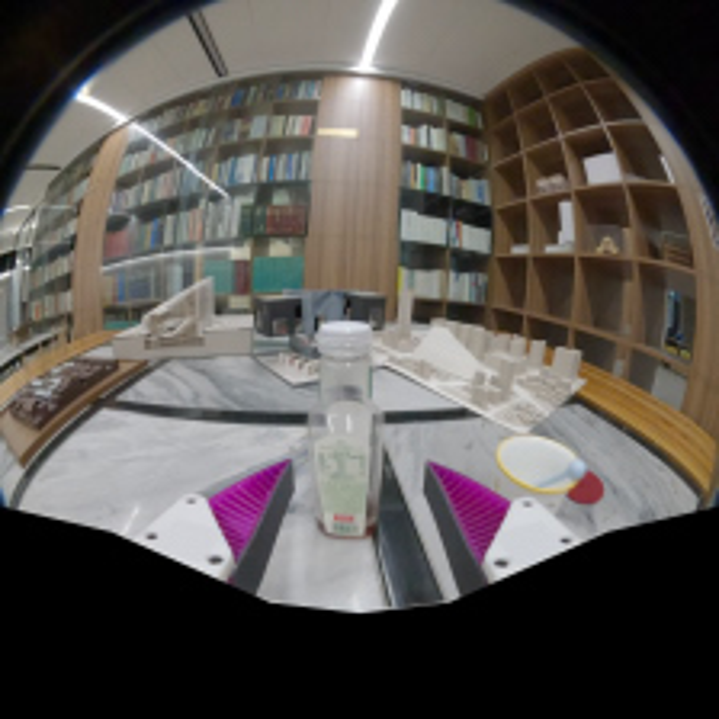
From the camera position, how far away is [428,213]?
2.317 metres

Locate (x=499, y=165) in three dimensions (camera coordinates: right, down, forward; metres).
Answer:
(1.345, -1.869, 1.959)

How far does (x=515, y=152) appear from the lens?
1984mm

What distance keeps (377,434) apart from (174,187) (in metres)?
2.867

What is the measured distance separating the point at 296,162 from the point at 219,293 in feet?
4.322

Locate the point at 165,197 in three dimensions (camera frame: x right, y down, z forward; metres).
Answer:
(-1.830, -1.515, 1.792)

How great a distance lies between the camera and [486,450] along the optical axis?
39.5cm

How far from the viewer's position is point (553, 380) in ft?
2.168

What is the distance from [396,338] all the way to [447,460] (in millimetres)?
709

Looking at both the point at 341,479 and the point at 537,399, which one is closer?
the point at 341,479

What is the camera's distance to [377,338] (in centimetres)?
110.8

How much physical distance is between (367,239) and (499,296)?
1364 mm

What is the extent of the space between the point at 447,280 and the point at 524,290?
0.900m

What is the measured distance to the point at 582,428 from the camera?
433 mm

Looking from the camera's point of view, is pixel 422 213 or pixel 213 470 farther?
pixel 422 213

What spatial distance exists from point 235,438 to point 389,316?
6.857 ft

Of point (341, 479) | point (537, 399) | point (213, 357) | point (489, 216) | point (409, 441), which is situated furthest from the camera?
point (489, 216)

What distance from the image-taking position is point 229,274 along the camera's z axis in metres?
2.123

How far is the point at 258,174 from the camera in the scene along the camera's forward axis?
1.887m

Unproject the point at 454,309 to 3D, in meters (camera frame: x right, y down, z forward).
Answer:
(1.009, -0.524, 2.867)

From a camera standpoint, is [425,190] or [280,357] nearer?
[280,357]

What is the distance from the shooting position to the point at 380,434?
8.61 inches

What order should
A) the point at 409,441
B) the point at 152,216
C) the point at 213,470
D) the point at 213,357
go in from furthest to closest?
the point at 152,216, the point at 213,357, the point at 409,441, the point at 213,470
